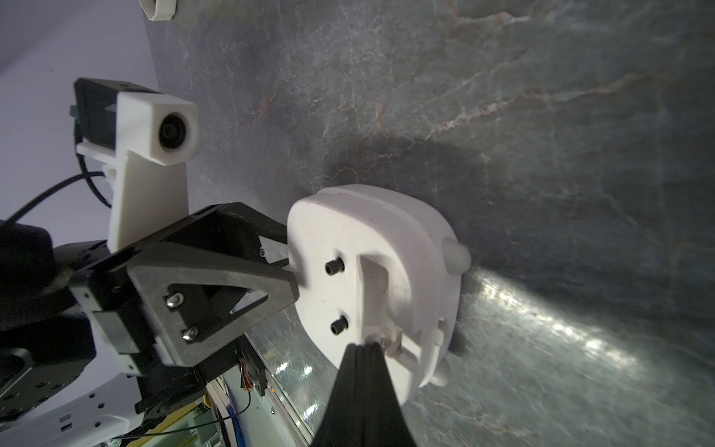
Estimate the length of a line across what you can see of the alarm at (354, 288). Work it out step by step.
Physical size ≈ 8.4 cm
Edge pixels: (297, 278), (458, 307)
Size in the image = √((458 - 297)² + (307 - 278)²) = 164 px
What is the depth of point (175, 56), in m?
0.343
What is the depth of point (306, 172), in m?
0.185
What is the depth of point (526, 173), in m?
0.089
